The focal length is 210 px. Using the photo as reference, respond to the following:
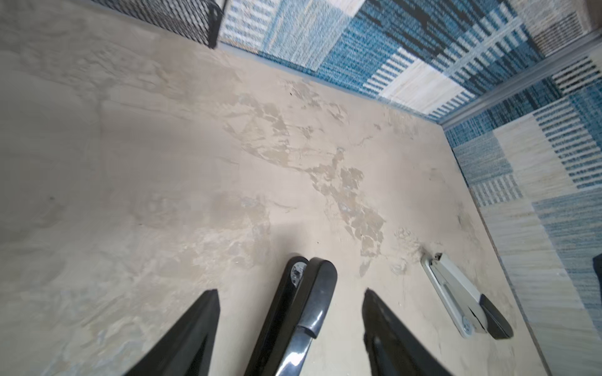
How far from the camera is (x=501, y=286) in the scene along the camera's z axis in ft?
1.734

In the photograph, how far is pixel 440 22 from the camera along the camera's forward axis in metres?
0.402

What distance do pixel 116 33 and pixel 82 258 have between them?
24.0 centimetres

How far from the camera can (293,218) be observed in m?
0.284

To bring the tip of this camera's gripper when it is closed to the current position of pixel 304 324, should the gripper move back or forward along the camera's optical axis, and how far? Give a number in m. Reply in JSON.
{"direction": "forward", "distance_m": 0.092}

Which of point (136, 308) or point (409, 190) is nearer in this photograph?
point (136, 308)

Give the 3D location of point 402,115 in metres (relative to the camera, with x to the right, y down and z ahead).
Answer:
(0.310, -0.170, 0.574)

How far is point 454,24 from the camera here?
41.1 centimetres

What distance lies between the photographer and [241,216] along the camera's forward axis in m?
0.248

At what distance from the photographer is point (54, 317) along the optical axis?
0.503 feet

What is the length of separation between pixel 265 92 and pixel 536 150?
744mm

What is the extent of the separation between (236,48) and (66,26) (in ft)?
0.652

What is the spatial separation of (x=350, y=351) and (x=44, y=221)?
13.10 inches

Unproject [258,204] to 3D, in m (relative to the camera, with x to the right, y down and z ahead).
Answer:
(-0.038, 0.027, 0.265)

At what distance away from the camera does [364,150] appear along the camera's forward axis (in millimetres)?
425

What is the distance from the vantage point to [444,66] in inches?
20.05

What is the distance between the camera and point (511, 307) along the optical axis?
1.698 ft

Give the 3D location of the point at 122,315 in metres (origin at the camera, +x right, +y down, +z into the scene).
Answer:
(-0.135, 0.102, 0.172)

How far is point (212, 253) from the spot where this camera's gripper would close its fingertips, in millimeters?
150

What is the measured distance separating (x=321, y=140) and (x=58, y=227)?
1.078 feet

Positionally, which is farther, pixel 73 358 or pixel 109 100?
pixel 109 100

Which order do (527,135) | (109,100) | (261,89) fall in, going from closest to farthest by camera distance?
(109,100), (261,89), (527,135)

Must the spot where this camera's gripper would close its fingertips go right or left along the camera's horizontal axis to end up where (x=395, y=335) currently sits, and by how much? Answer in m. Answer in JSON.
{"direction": "right", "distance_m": 0.034}

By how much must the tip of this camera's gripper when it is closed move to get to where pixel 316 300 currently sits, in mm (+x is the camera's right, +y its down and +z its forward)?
(27, 53, 102)

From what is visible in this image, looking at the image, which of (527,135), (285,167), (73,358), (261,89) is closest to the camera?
(73,358)

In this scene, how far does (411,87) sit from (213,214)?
588 millimetres

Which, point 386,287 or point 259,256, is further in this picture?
point 386,287
